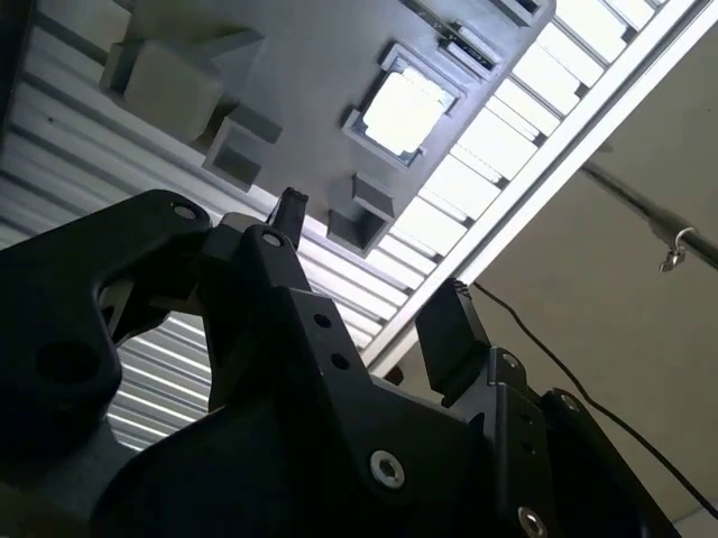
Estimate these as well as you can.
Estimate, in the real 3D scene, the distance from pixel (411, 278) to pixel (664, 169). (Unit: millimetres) 1150 mm
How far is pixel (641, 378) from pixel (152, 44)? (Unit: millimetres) 1858 mm
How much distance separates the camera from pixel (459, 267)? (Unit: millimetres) 380 mm
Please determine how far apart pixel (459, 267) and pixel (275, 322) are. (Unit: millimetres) 314 mm
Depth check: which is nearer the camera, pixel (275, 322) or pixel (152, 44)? pixel (275, 322)
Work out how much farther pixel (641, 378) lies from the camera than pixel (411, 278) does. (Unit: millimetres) 1201 mm
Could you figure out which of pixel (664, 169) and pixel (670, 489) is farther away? pixel (670, 489)
